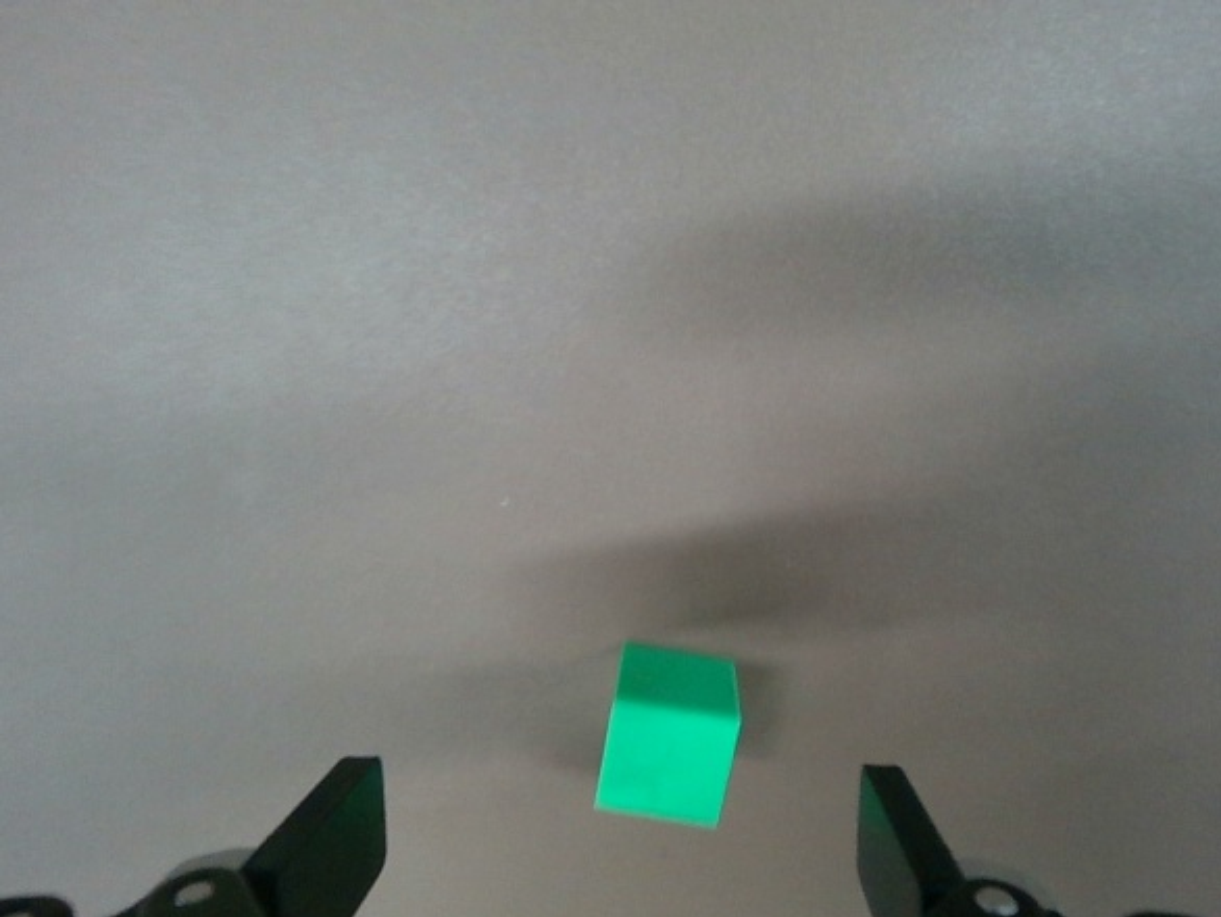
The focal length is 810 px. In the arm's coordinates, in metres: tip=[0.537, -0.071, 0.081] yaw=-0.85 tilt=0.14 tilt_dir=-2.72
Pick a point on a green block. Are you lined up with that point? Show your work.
Green block: at (674, 730)
Going straight down, the gripper lands at: (646, 673)
Gap right in the picture ~ 0.009 m
Gap up in the picture ~ -0.011 m
Picture right, in the arm's axes = (cos(yaw), sin(yaw)) = (cos(-0.85), sin(-0.85)) = (0.660, -0.751)
Picture up, in the arm's axes = (-sin(yaw), cos(yaw)) = (0.751, 0.660)
Move = gap right * picture right + gap up * picture up = 0.009 * (0.660, -0.751) + (-0.011) * (0.751, 0.660) = (-0.002, -0.014) m
Target = tip + move = (0.537, -0.071) + (-0.002, -0.014) = (0.535, -0.085) m
Length of the move = sqrt((-0.002)**2 + (-0.014)**2) = 0.014 m
Lined up (within 0.02 m)? 0.014 < 0.02, so yes
